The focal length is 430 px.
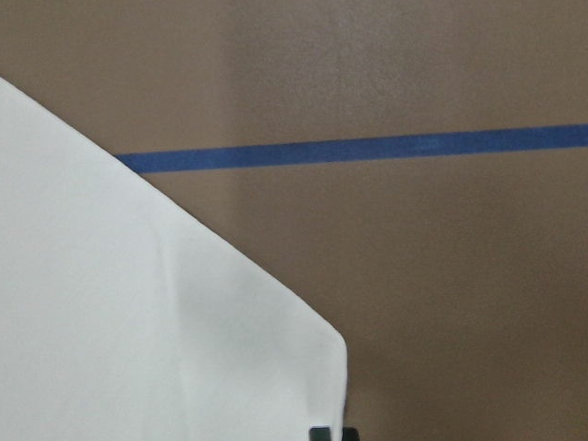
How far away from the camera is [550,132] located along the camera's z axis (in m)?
0.19

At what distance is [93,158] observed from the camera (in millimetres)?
207

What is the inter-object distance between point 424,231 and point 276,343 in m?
0.08

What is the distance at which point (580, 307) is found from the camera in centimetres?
17.7

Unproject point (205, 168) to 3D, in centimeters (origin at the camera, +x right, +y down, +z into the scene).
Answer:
(-4.1, -2.4, 20.1)

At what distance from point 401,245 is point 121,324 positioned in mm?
131

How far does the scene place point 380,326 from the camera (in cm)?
18.5

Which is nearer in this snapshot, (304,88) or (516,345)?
(516,345)

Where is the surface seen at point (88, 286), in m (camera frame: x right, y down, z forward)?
(-0.095, 0.030, 0.201)

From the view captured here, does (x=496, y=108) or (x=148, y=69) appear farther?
(x=148, y=69)

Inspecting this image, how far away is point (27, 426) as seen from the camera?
19.7 centimetres

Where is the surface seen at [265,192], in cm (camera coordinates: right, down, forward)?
(-1.3, -1.3, 19.7)

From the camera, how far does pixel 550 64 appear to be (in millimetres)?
189

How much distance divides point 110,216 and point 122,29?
3.67 inches

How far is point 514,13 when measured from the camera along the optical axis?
0.633ft

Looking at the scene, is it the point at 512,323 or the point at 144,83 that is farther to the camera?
the point at 144,83

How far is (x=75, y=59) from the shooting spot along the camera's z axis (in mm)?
215

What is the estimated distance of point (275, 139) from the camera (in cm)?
19.9

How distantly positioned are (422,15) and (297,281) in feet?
0.44

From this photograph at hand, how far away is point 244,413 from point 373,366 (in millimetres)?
59

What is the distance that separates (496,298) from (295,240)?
0.09m
